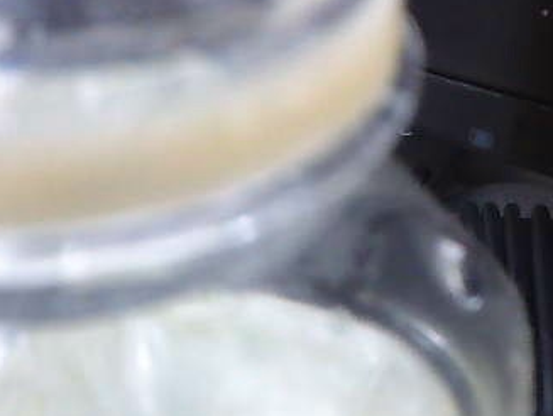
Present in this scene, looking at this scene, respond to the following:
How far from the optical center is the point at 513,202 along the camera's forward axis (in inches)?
8.26

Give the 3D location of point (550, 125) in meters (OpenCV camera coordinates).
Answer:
(0.050, -0.015, 0.140)

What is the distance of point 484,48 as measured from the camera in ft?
0.460

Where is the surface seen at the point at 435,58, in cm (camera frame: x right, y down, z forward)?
(3.1, -2.9, 14.9)

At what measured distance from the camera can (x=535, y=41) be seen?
0.436ft

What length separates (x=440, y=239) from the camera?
0.202 m

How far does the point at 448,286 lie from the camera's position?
192 millimetres

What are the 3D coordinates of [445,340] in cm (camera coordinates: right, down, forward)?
(4.1, 3.2, 18.3)

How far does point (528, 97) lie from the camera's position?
14.0 centimetres

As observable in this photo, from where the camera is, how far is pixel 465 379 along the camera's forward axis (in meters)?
0.177

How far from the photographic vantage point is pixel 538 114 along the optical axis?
0.460 feet

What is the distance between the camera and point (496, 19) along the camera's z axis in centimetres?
13.5
